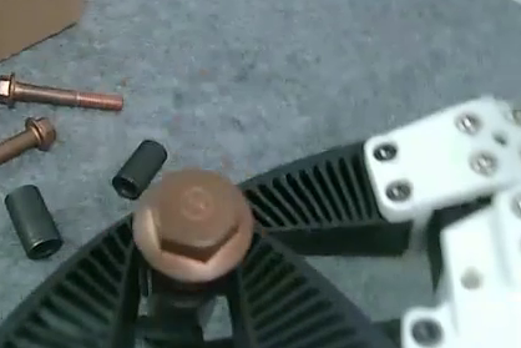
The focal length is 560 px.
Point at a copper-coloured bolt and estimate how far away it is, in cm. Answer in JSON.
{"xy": [192, 220], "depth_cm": 10.1}
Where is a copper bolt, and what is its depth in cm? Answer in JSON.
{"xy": [40, 132], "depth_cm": 31.0}
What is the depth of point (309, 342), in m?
0.085
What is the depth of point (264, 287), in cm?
9.8
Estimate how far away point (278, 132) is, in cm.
38.8
